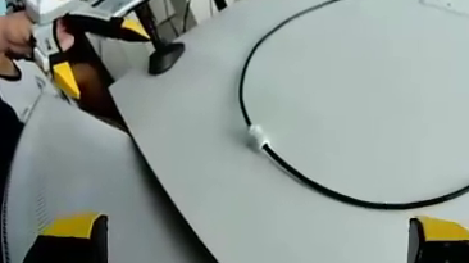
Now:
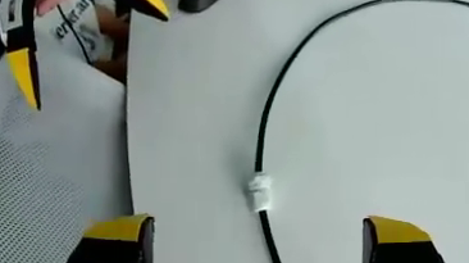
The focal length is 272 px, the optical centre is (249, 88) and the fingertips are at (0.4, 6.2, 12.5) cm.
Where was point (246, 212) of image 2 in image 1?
[252, 153]
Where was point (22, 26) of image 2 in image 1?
[58, 52]
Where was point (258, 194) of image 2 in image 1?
[256, 137]
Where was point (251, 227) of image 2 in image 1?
[261, 158]
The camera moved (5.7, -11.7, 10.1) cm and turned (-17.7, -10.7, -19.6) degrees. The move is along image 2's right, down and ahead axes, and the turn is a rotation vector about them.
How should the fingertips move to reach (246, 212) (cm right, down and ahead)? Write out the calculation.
In image 1: (252, 153)
Lens distortion: small
Without the rotation = (252, 153) rotated by (17.7, 10.7, 19.6) degrees = (294, 75)
Shift in y = 75 − 212 = -137 px
Pixels from centre = 75 − 88 = -13 px
Depth = (focal length × move down − pixels from centre × move ahead) / shift = (272 × (-11.7) − (-13) × 10.1) / (-137) = (-3182.4 − (-131.3)) / (-137) = -3051.1 / (-137) = 22.3 cm
Right of the camera ≈ -0.2 cm
Down from the camera ≈ 10.9 cm
Offset = (right, down, depth) − fingertips = (-0.2, 10.9, 22.3) − (0.4, 6.2, 12.5) = (-0.6, 4.7, 9.8) cm
Between the fingers? no
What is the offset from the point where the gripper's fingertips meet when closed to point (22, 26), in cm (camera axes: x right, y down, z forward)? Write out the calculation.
In image 1: (58, 52)
Lens distortion: too large to triangulate
Depth ≈ 15.8 cm
Right of the camera ≈ -18.3 cm
Down from the camera ≈ -5.0 cm
Offset = (right, down, depth) − fingertips = (-18.3, -5.0, 15.8) − (0.4, 6.2, 12.5) = (-18.7, -11.2, 3.3) cm
Between the fingers? no
